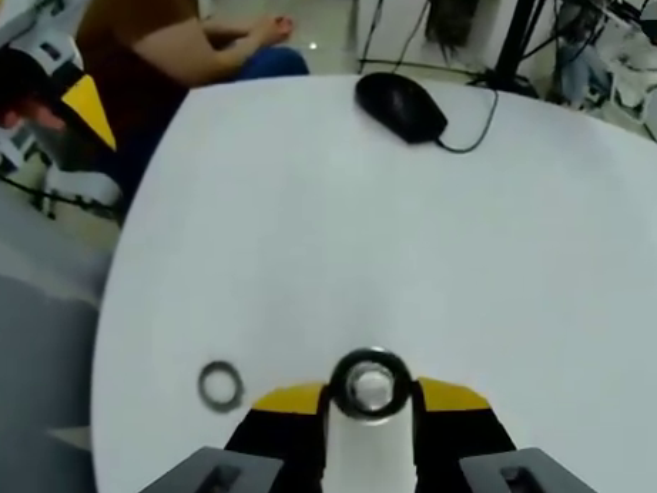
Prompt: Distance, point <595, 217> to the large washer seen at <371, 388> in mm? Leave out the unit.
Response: 296

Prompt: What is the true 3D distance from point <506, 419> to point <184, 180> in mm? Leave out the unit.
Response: 339

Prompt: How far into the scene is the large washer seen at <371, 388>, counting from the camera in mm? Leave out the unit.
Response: 124

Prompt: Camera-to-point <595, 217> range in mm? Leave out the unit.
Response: 226

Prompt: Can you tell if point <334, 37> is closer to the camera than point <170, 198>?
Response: no

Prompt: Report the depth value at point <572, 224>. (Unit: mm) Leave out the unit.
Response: 223

